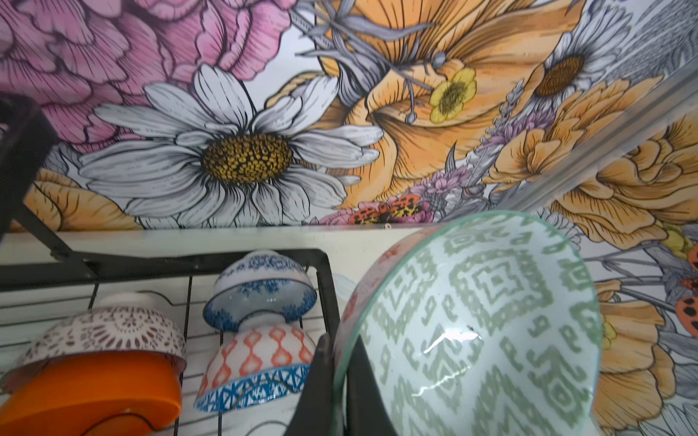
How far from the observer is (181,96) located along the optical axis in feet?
0.739

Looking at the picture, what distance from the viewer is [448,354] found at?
0.125 m

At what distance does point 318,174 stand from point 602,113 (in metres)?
0.453

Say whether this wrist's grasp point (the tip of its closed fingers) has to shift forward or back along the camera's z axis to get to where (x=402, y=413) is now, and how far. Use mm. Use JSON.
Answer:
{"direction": "forward", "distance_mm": 23}

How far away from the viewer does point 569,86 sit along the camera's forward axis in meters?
0.324

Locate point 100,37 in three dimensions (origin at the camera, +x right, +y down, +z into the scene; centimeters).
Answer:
(-17.7, -11.9, 18.1)

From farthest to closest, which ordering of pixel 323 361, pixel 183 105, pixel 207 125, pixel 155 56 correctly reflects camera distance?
pixel 207 125 → pixel 183 105 → pixel 155 56 → pixel 323 361

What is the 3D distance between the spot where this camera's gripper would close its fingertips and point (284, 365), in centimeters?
12.9

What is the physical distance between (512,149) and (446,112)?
0.590 ft

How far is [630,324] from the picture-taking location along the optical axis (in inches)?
16.03

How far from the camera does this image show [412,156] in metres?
0.360

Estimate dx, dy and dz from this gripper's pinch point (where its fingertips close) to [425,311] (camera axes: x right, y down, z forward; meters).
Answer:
(0.042, -0.004, 0.026)

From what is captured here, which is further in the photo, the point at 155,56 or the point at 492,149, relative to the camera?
the point at 492,149

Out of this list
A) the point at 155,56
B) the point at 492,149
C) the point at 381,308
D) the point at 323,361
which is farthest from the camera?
the point at 492,149

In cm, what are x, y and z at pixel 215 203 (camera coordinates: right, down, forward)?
(-17.6, -0.9, 34.6)

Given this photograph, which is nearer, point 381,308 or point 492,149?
point 381,308

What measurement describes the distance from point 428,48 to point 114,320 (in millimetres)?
351

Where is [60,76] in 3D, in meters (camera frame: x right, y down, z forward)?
(-0.221, -0.099, 0.194)

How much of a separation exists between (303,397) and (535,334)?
0.376 feet

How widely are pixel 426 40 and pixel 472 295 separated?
22.4cm

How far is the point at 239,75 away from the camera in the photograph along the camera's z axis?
0.729 ft

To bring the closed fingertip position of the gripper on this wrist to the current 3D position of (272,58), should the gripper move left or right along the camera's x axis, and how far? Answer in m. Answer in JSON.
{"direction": "left", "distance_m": 0.059}

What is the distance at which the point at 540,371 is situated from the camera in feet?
0.374

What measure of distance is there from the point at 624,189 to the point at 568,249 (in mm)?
499

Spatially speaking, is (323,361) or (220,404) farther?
(220,404)

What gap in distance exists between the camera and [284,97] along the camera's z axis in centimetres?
24.8

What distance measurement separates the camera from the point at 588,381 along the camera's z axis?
105 millimetres
